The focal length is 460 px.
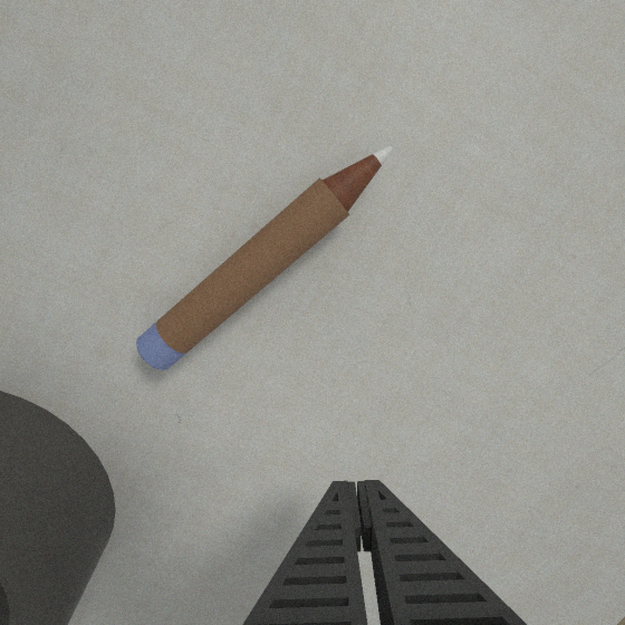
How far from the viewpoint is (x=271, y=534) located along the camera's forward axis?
210 millimetres

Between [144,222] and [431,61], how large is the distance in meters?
0.111

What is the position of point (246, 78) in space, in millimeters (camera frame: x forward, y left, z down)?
(148, 22, -76)

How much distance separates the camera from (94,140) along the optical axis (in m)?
0.153

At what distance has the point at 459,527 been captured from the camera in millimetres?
212

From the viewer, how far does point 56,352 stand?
0.581 feet

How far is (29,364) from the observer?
17.9 centimetres

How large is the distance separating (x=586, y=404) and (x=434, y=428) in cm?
6.5

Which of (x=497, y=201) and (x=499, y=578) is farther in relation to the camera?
(x=499, y=578)

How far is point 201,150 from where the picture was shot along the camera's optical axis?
155 millimetres

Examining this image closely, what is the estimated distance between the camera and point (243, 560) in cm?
21.4

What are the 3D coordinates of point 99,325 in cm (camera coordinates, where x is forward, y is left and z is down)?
(17.4, 8.1, 0.5)

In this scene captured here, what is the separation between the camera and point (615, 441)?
199 millimetres

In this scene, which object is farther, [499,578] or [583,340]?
[499,578]

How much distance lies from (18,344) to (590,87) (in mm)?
225

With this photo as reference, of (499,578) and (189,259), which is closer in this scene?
(189,259)

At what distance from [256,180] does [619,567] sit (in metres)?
0.250
